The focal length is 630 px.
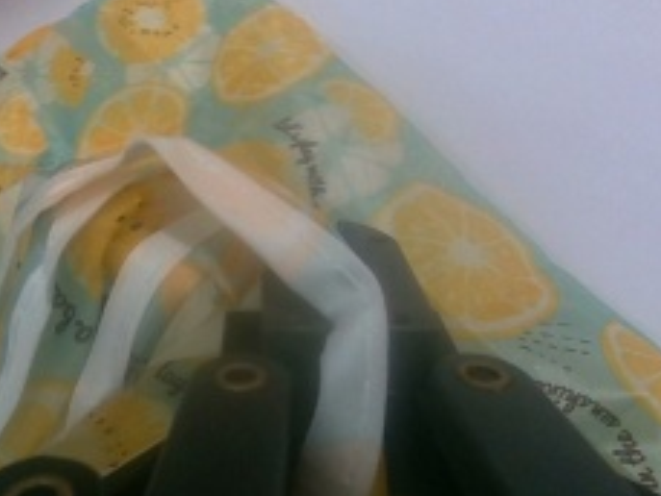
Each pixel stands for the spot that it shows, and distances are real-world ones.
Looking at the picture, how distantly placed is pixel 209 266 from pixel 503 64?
177 mm

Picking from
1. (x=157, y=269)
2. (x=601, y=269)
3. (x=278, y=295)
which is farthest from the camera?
(x=601, y=269)

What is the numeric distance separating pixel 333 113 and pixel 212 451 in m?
0.172

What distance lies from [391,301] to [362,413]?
0.017 meters

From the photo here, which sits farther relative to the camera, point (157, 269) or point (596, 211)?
point (596, 211)

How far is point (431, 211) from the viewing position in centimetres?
20.2

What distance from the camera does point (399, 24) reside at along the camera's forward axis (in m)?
0.268

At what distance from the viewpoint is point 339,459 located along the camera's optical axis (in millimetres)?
78

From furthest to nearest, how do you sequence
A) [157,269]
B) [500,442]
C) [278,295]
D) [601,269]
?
[601,269], [157,269], [278,295], [500,442]

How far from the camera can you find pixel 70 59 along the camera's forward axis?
0.775ft

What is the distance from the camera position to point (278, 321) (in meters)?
0.084

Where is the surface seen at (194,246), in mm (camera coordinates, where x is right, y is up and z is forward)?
(-27, 0, 123)

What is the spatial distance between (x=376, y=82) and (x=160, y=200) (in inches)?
5.43

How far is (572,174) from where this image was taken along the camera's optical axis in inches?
8.95

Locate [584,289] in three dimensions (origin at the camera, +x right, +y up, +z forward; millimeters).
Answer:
(76, -13, 199)

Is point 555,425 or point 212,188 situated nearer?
point 555,425

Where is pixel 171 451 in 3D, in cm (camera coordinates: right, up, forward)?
(-1.5, -2.0, 5.9)

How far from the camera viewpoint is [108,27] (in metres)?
0.239

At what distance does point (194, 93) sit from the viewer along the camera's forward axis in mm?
224

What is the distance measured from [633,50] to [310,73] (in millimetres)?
130

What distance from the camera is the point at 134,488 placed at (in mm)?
61

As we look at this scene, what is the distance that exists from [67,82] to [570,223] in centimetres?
18.9

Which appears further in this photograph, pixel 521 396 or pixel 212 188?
pixel 212 188
